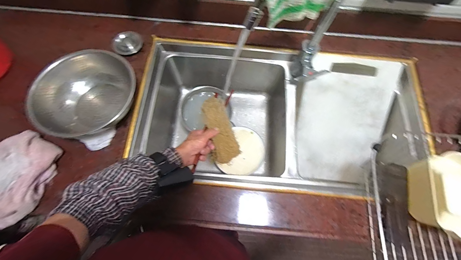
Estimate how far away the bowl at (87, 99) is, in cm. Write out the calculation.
Edge pixels: (27, 91), (135, 91)
Physical size ≈ 28.0 cm
Size in the image = 135 - 27 = 108 px
Focal length ≈ 200 px
Depth = focal length · physical size / size in the image = 200 · 28.0 / 108 = 51.9 cm
